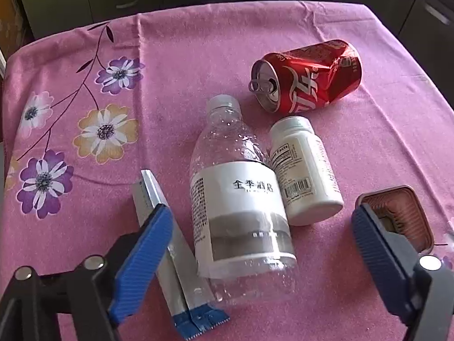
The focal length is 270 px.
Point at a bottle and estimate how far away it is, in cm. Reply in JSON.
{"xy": [243, 246], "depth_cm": 14.2}
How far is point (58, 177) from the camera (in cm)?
19.8
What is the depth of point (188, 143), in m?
0.243
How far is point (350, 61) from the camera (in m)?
0.261
